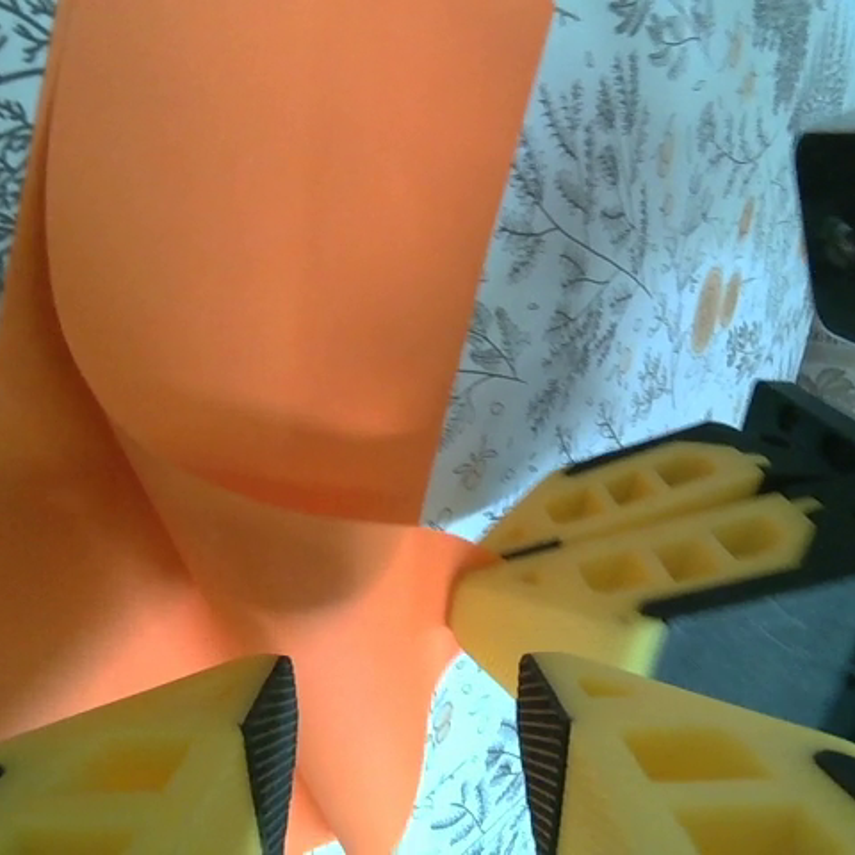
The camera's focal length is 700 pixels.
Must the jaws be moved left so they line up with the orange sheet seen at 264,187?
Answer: Yes
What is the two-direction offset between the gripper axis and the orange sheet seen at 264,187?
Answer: Left 2.1 cm, then up 5.9 cm
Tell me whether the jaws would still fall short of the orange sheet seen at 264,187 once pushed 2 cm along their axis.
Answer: Yes
